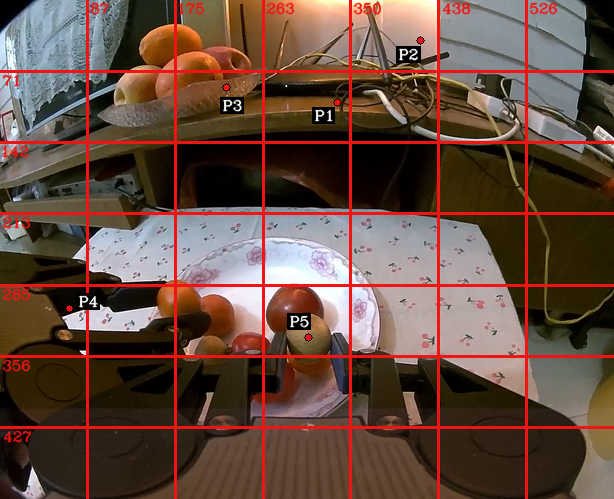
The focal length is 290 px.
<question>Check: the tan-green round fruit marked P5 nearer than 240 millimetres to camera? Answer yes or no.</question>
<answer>Yes</answer>
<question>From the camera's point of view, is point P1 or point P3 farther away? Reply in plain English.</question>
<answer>The more distant is point P1.</answer>
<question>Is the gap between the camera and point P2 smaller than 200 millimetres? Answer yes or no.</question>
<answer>No</answer>
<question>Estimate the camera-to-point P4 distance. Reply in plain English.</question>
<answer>It's about 115 millimetres away.</answer>
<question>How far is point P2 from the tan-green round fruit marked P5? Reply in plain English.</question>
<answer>Roughly 652 millimetres in a straight line.</answer>
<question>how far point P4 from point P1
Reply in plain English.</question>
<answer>Roughly 340 millimetres.</answer>
